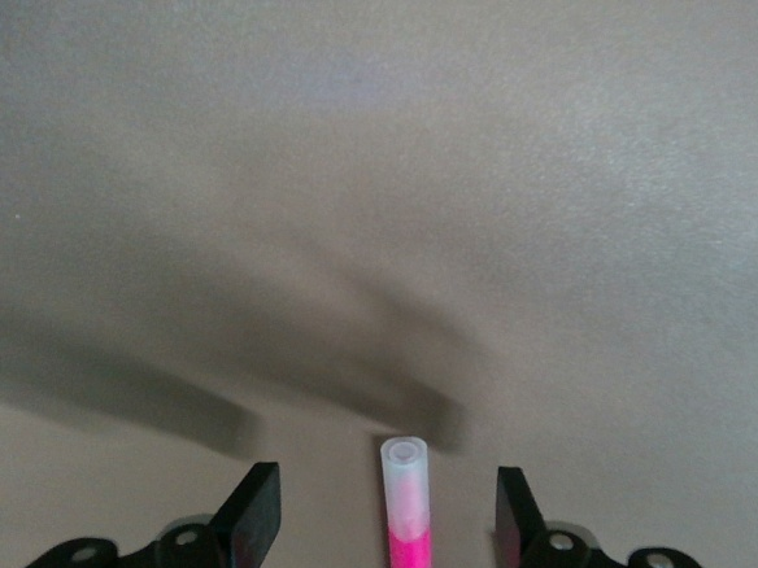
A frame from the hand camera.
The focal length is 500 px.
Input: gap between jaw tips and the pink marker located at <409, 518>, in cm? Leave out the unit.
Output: 1.4
